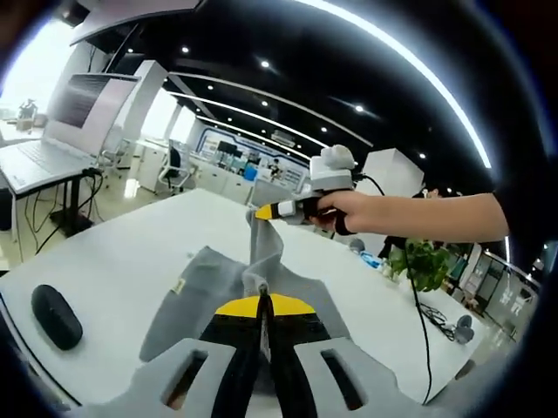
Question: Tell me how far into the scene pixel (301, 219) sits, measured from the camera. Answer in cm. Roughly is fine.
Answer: 30 cm.

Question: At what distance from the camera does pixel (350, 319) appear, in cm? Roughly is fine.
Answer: 38 cm.

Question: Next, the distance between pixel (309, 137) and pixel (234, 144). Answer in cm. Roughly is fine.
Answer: 236 cm.

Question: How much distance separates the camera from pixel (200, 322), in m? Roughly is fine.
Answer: 0.23 m.

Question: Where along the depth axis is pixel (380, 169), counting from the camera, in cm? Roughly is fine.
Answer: 346 cm.

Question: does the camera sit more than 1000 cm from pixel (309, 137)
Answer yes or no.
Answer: No.

